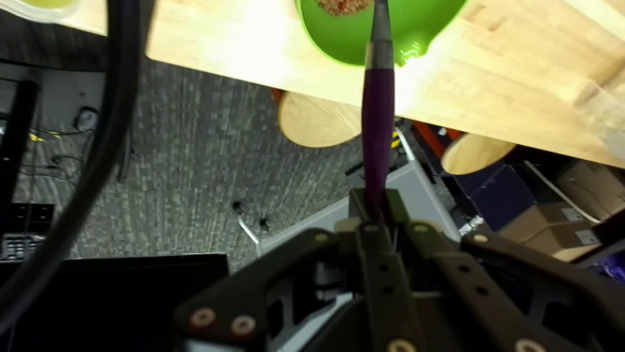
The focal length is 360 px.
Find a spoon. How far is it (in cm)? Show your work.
Position in the image: (378, 127)
Opposite edges: (361, 110), (394, 111)
Span in pixels = sqrt((394 - 361)**2 + (111 - 110)**2) = 33 px
True span ~ 1.4 cm
Depth = focal length * true span / span in pixels = 360 * 1.4 / 33 = 15.3 cm
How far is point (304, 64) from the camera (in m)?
0.480
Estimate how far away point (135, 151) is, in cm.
177.2
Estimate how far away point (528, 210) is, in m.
1.594
